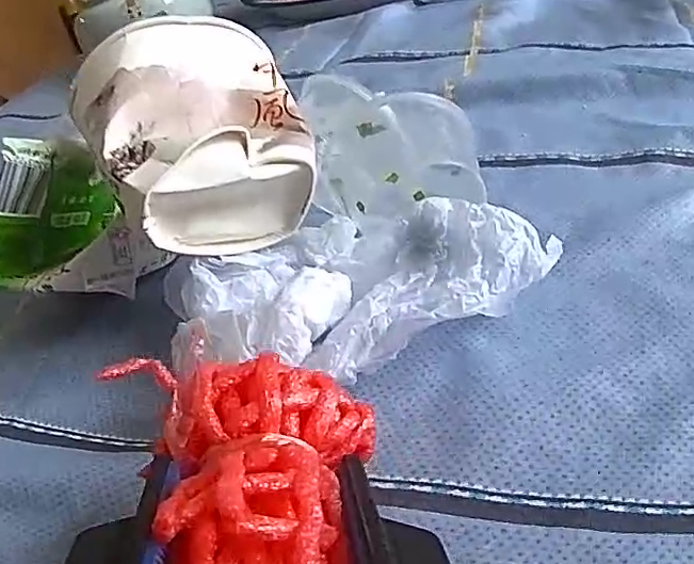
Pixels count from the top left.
Relative to the camera, point <19, 200> sits at a depth of 22.4 centimetres.
Point <233, 102> is at a depth of 21.5 centimetres.
Between point <543, 337> and point <613, 504>, the distance is 5.9 centimetres.
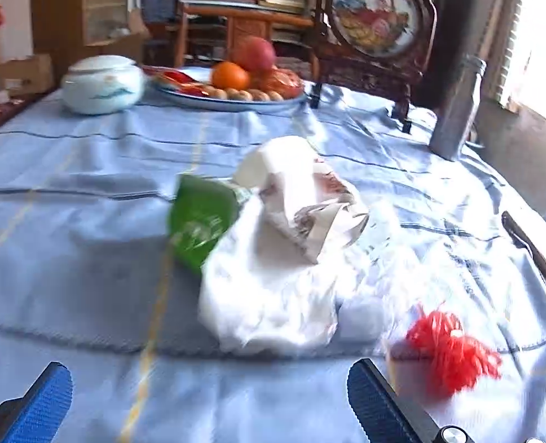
Relative to the camera, point <416, 364> sits at a depth of 20.7 centimetres.
Point <278, 132> is at a depth of 51.0 centimetres.
Between point <281, 251> and point <278, 132>, the distance is 32.8 centimetres.
